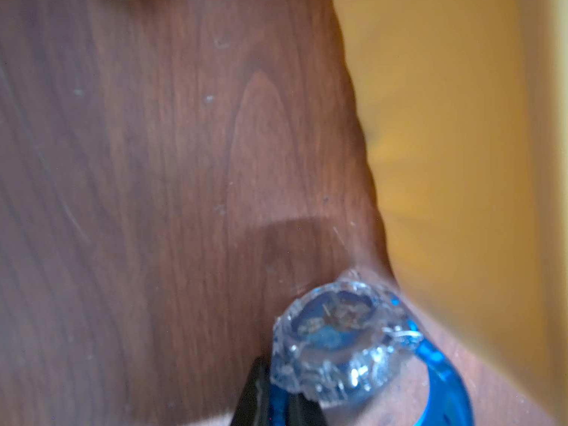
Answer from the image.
what's the real distance the spot at pixel [322, 94] to the spot at pixel [79, 59]
(Unit: inches) Tell me briefly.
Answer:
About 3.0 inches.
what's the real distance the spot at pixel [13, 341] to the spot at pixel [210, 208]
(Unit: inches) Tell me briefly.
Answer:
About 2.9 inches.
what's the real distance the spot at pixel [466, 384] to the spot at pixel [288, 3]
(Unit: inches) Tell me briefly.
Answer:
About 6.7 inches.
Checking: how far is the spot at pixel [79, 59] from my camera right now, in inches? Tell me briefly.
Answer:
2.9 inches, roughly.
camera to the spot at pixel [210, 208] longer than camera to the spot at pixel [466, 384]? Yes or no?
Answer:
No.
Along the viewing direction, how far away is the spot at pixel [322, 94], in inches? Answer in a sentence.
Answer:
It's about 3.5 inches away.
Need depth of the spot at pixel [202, 215] from the camera. (Unit: inches) Tell me briefly.
Answer:
Maybe 3.4 inches.
